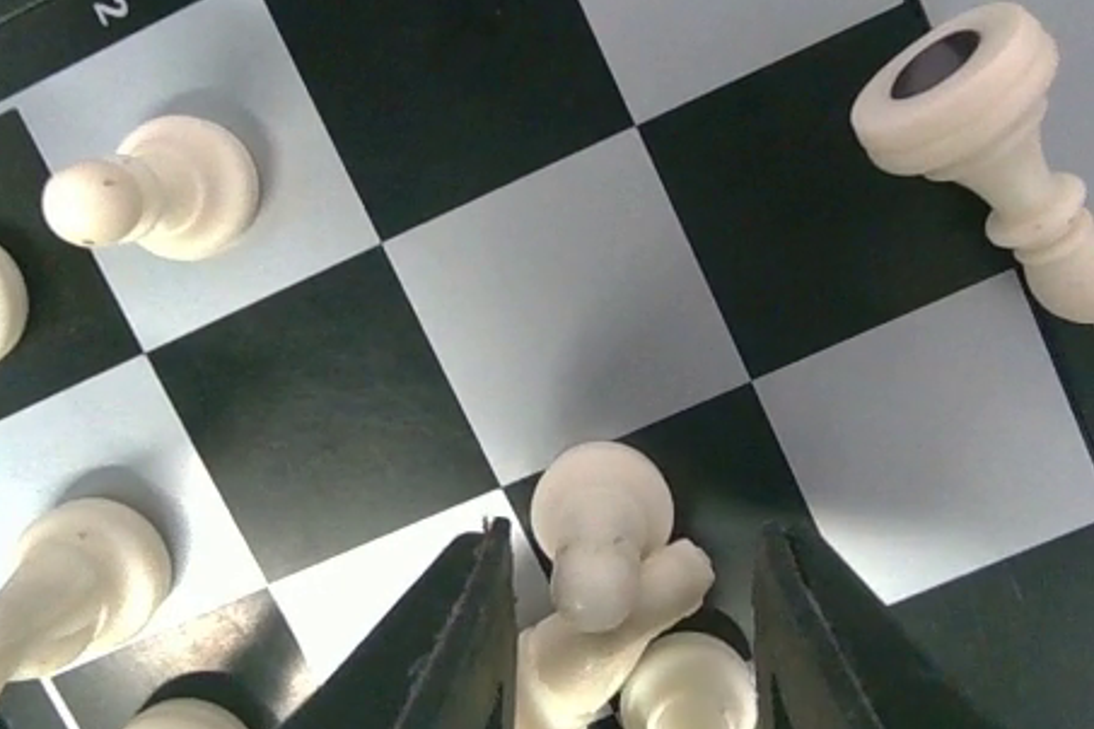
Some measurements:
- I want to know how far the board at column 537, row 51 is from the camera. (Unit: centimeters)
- 10.3 cm
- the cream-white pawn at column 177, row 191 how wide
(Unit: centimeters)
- 1.4 cm
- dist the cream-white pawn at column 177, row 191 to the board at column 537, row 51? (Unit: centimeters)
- 4.0 cm
